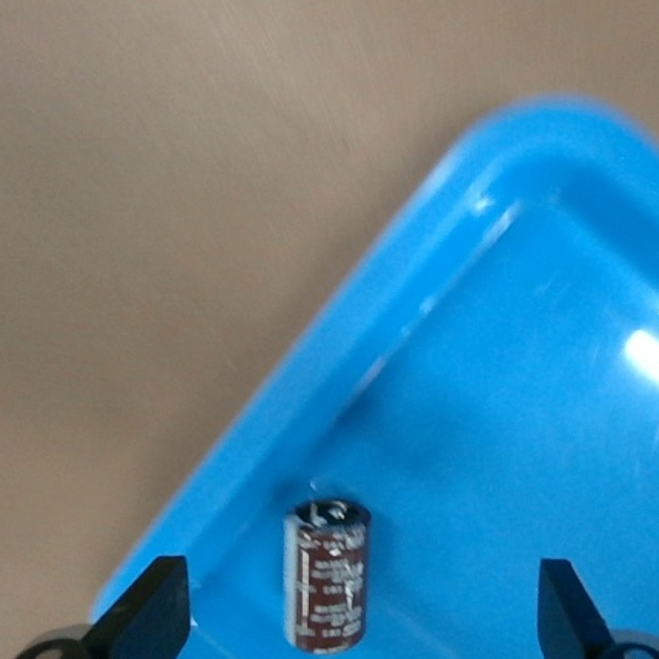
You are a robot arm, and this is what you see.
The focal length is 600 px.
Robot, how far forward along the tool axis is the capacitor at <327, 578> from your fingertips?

3.4 cm

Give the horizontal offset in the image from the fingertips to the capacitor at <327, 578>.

left: 1.4 cm

